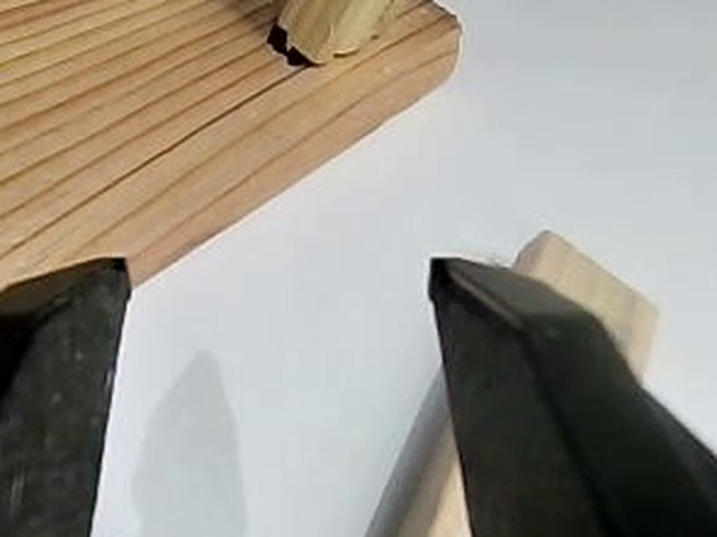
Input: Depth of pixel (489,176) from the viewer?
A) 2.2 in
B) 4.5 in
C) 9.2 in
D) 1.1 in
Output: C)
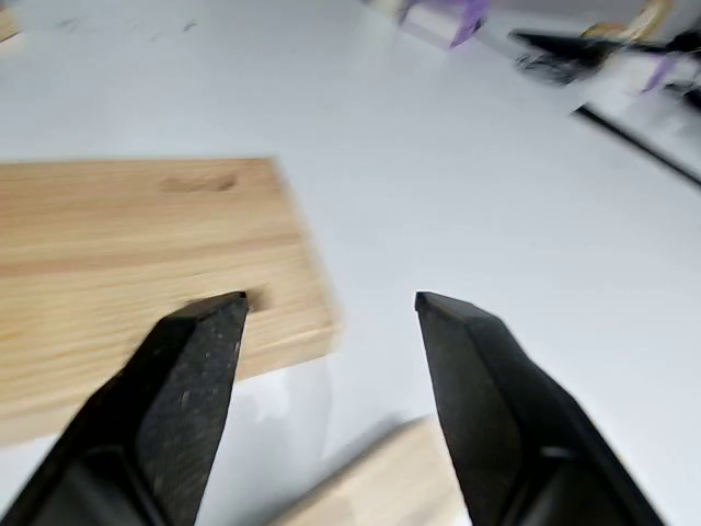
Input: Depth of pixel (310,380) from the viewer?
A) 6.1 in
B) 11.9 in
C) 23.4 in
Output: A)
